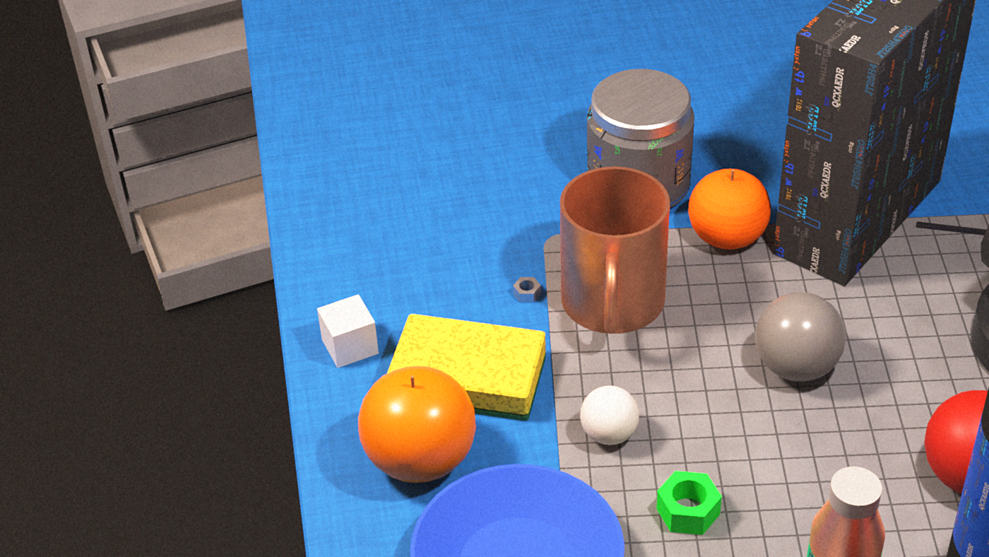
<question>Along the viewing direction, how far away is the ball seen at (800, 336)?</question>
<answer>1.19 meters</answer>
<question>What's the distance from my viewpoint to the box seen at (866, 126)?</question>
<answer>1.19 meters</answer>
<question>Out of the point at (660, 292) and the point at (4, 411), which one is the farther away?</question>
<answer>The point at (4, 411)</answer>
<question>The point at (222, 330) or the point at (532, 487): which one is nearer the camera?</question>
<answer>The point at (532, 487)</answer>
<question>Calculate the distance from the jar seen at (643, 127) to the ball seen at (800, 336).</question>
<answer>0.23 meters</answer>
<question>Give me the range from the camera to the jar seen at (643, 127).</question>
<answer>1.31 meters</answer>
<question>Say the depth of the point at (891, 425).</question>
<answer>1.20 meters</answer>
